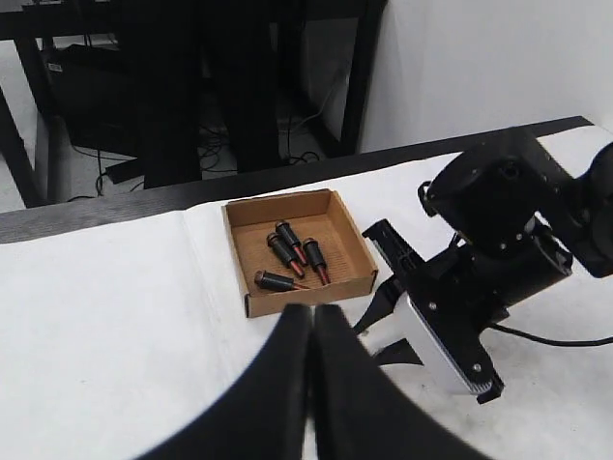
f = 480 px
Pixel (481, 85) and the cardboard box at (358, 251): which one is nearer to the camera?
The cardboard box at (358, 251)
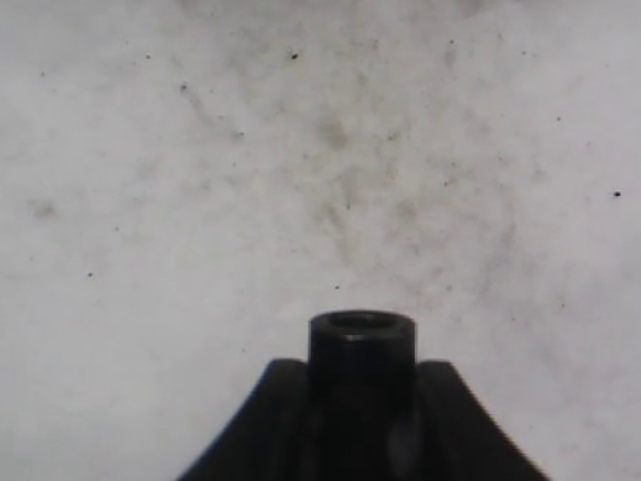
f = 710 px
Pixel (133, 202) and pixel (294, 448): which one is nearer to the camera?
Pixel (294, 448)
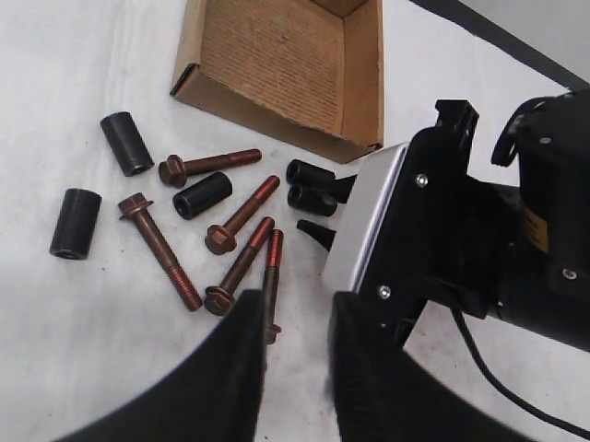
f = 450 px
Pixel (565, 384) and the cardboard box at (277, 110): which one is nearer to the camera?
The cardboard box at (277, 110)
